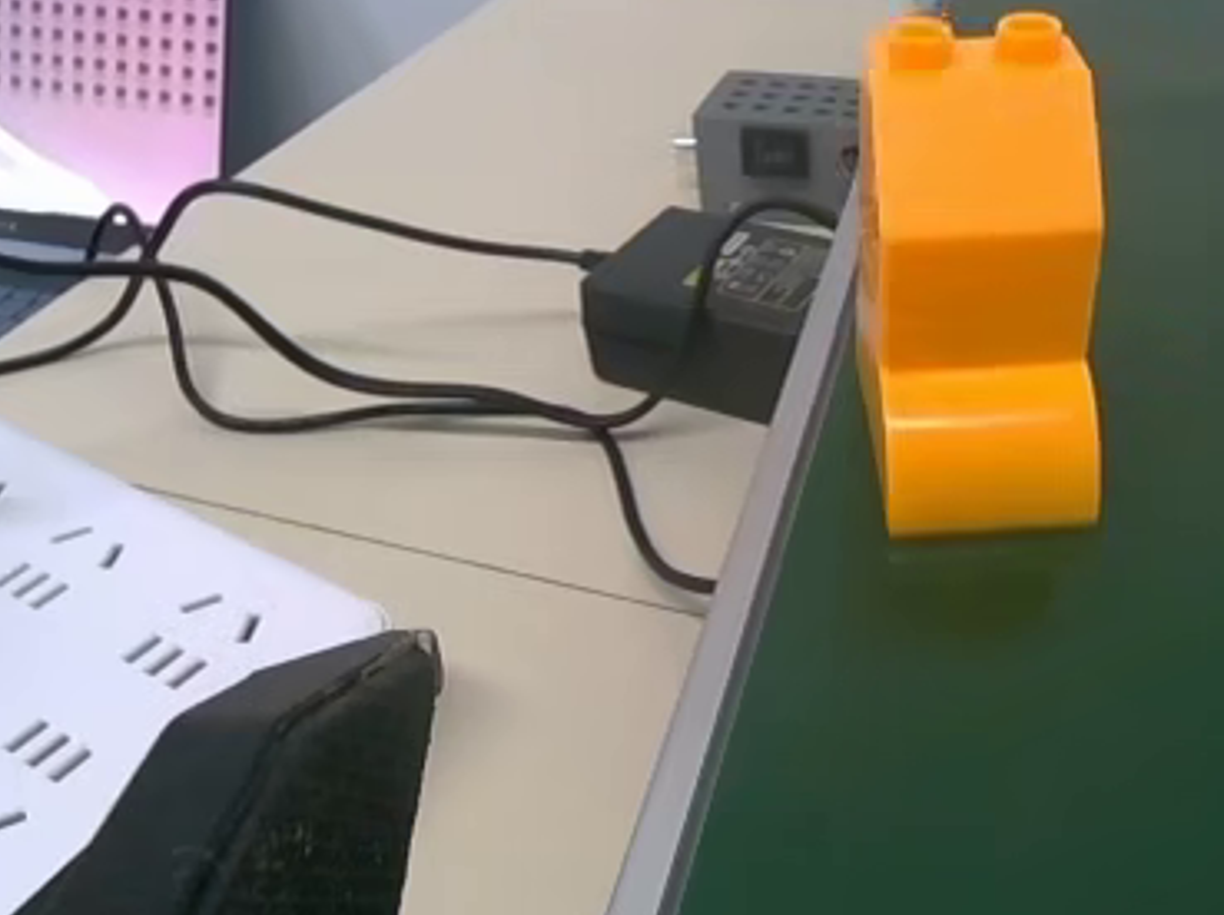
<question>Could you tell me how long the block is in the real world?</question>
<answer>7.8 cm</answer>
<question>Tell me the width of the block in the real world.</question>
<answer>3.6 cm</answer>
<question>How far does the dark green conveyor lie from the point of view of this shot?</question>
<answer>16.1 cm</answer>
